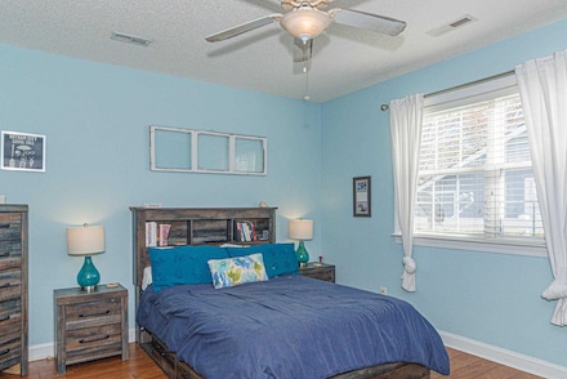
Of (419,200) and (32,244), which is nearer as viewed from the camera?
(32,244)

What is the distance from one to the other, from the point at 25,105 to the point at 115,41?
3.23 ft

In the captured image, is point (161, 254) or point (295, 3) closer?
point (295, 3)

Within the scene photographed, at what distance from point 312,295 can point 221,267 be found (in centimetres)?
93

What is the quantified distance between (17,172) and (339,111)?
11.6 feet

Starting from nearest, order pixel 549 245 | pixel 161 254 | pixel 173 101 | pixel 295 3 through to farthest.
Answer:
pixel 295 3
pixel 549 245
pixel 161 254
pixel 173 101

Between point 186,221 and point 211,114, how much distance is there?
1.25 m

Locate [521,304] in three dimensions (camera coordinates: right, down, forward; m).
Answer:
(1.95, 0.95, 3.37)

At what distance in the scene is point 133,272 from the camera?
160 inches

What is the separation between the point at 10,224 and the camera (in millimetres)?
3121

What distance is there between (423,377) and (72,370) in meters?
2.78

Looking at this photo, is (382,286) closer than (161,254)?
No

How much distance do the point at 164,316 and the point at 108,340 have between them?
71cm

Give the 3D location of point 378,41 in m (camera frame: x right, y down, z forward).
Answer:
(0.79, -1.23, 3.60)

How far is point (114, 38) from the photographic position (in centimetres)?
347

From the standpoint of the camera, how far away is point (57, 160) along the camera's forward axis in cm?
376

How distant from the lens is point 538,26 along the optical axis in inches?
131

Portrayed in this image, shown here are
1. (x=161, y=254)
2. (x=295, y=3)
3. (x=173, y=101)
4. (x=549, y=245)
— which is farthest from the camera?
(x=173, y=101)

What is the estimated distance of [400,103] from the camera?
14.4 feet

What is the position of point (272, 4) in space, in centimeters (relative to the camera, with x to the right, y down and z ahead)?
(-8, -123, 288)

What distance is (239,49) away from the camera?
3.72m

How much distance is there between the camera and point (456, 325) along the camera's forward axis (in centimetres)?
385

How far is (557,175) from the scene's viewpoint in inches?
122
